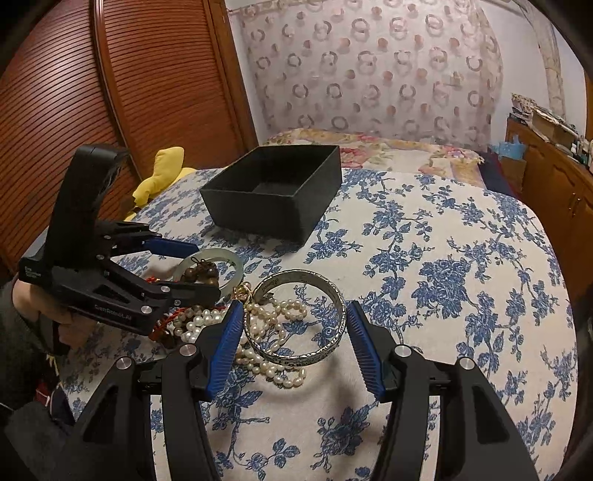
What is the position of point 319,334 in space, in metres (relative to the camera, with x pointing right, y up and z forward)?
(0.017, -0.061, 0.157)

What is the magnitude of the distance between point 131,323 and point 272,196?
0.153m

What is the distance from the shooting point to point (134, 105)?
626 millimetres

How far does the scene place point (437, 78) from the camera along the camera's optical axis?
3.884ft

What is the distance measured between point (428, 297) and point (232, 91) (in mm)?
1463

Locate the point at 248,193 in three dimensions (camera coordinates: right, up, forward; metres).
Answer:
(-0.044, 0.053, 0.209)

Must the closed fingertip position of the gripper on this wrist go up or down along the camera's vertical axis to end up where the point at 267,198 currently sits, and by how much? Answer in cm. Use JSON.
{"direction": "up", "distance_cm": 8.3}

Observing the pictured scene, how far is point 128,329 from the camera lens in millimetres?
111

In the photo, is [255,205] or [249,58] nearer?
[255,205]

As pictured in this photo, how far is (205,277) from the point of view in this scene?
209mm

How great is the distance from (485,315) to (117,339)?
349 millimetres

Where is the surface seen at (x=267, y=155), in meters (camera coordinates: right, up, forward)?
(-0.040, 0.138, 0.314)

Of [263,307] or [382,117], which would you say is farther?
[382,117]

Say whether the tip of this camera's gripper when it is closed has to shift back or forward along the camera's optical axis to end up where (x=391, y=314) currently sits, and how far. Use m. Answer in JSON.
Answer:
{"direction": "forward", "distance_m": 0.026}

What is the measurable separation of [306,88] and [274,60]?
44.5cm

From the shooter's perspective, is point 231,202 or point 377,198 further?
point 377,198

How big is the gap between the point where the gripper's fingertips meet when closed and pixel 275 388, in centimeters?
5.9

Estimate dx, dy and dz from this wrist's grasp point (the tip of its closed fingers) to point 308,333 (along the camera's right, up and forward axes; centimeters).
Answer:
(0.8, -2.5, 3.0)

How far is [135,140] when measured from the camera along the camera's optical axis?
695 millimetres

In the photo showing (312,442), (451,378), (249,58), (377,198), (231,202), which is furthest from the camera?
(249,58)

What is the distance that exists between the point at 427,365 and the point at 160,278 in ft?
0.871

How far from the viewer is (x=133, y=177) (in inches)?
30.09

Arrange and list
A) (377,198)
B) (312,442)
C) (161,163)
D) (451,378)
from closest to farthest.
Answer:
(451,378) < (312,442) < (377,198) < (161,163)

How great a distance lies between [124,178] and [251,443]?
1.014m

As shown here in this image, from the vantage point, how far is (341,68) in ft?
4.849

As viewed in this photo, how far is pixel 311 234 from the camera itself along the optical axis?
236 millimetres

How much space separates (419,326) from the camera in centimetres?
14.3
